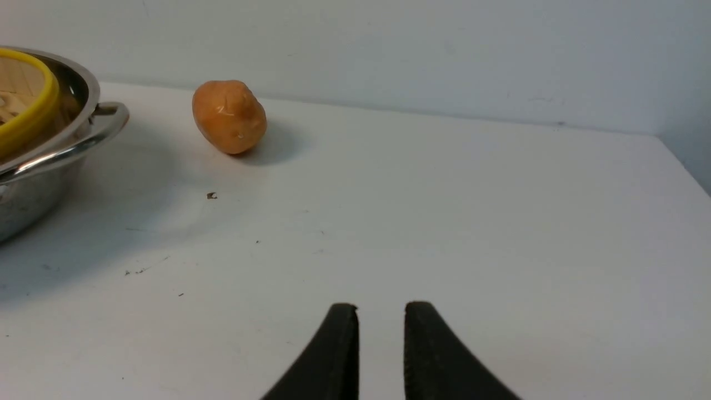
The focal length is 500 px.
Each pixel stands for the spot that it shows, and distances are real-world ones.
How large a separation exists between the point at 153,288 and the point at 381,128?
297mm

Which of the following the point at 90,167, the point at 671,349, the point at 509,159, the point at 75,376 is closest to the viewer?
the point at 75,376

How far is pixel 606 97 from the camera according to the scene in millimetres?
549

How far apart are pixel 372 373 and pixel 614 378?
0.462 feet

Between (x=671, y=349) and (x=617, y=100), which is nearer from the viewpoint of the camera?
(x=671, y=349)

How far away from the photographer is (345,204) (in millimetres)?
421

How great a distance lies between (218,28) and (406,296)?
381mm

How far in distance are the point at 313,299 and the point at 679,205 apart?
0.344 meters

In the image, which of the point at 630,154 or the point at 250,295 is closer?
the point at 250,295

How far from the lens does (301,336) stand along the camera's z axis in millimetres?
305

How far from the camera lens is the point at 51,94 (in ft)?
1.196

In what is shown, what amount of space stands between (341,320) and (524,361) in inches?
9.06

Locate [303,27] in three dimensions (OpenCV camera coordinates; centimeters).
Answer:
(-6.7, -19.4, 53.8)

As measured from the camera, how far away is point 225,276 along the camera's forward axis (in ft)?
1.126

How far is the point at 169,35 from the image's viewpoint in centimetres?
55.9

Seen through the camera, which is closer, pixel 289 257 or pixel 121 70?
pixel 289 257

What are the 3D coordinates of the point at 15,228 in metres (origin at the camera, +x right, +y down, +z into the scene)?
(-0.242, 0.013, 0.349)

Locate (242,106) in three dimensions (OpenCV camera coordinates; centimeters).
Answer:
(-10.8, -9.0, 43.9)

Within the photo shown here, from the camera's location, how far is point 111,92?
57.1 cm

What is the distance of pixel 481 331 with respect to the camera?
31.7 centimetres

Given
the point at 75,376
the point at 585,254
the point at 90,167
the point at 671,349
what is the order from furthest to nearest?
1. the point at 90,167
2. the point at 585,254
3. the point at 671,349
4. the point at 75,376

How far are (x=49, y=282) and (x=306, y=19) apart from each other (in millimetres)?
352

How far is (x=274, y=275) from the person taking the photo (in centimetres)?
34.6
